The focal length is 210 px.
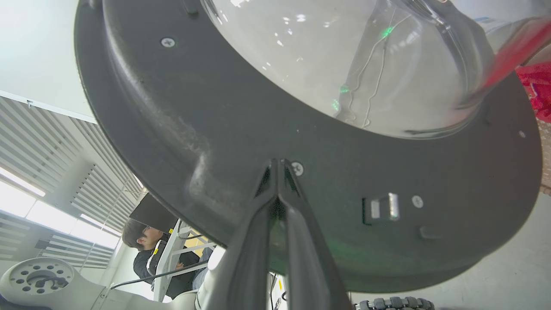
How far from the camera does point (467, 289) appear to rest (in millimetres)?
439

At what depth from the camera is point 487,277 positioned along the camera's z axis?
1.339 feet

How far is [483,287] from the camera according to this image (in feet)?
1.34

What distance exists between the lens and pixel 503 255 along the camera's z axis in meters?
0.40

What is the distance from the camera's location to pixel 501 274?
386 millimetres
